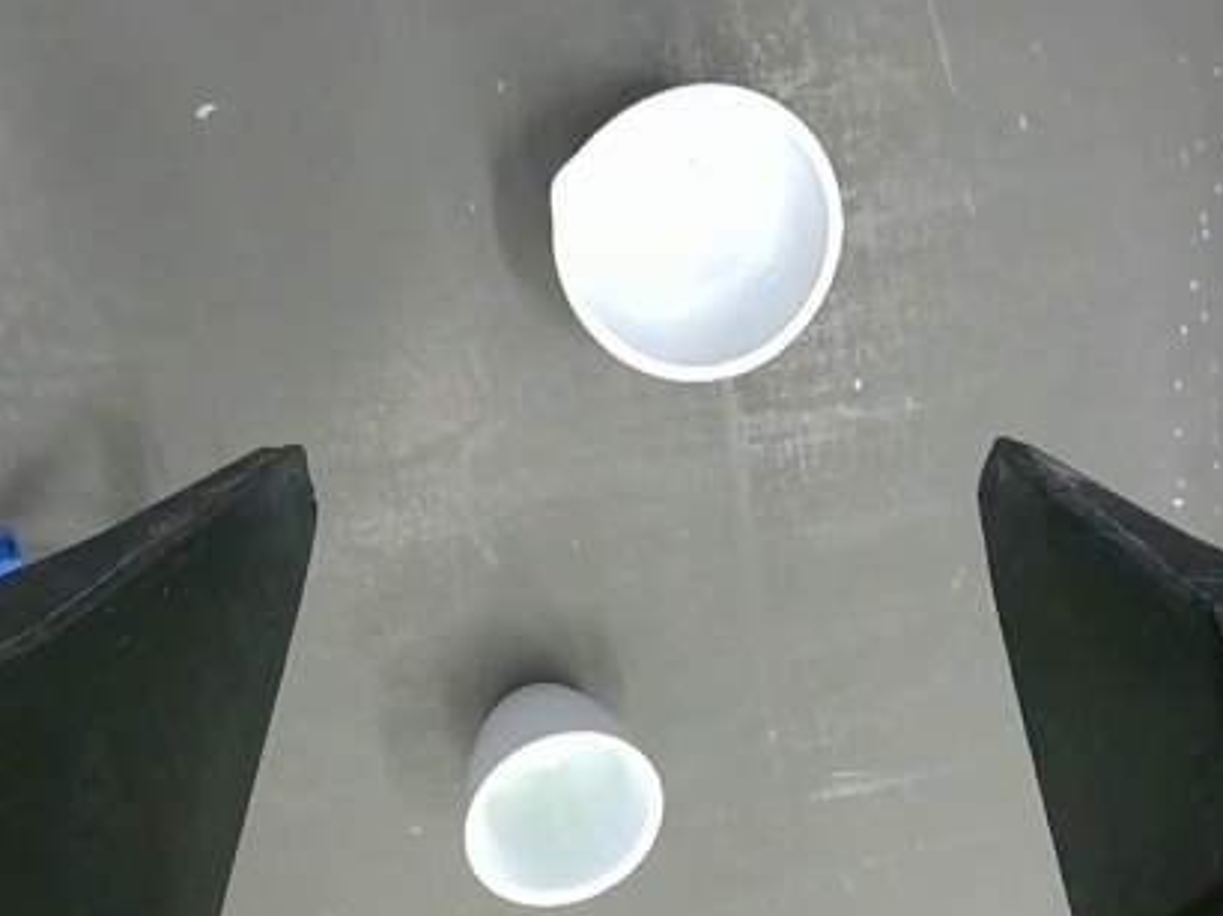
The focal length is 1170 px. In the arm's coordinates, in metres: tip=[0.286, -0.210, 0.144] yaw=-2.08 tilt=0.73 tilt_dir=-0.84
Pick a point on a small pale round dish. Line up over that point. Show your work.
Small pale round dish: pixel (699, 207)
Where the gripper would land: (493, 313)
Offset right in the image ≈ 0.045 m
Offset up in the image ≈ 0.024 m
Image right, in the arm's axes = (cos(yaw), sin(yaw)) = (cos(-2.08), sin(-2.08)) = (-0.487, -0.873)
Image up, in the arm's axes = (-sin(yaw), cos(yaw)) = (0.873, -0.487)
Move = offset right × image right + offset up × image up = 0.045 × (-0.487, -0.873) + 0.024 × (0.873, -0.487) = (-0.001, -0.051) m
Goal = tip + move = (0.286, -0.210) + (-0.001, -0.051) = (0.285, -0.261) m
Length of the move = √((-0.001)² + (-0.051)²) = 0.051 m
Lined up before the move (within 0.02 m)? 0.051 ≥ 0.02, so no
